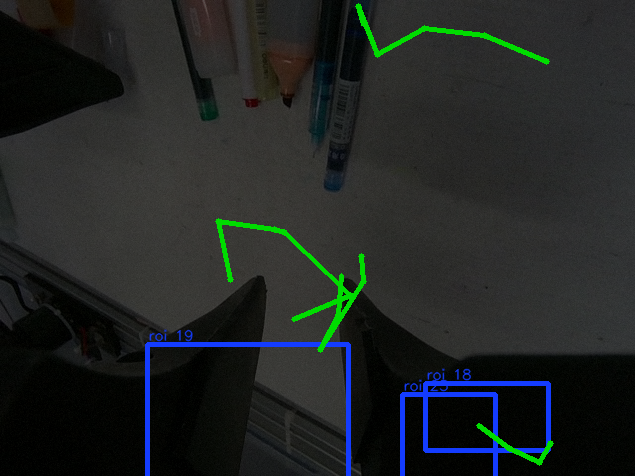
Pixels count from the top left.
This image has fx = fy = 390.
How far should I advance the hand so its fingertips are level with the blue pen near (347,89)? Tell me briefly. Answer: Still 8.4 centimeters.
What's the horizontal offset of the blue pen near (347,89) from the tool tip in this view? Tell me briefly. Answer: It comes to 1.9 centimeters right.
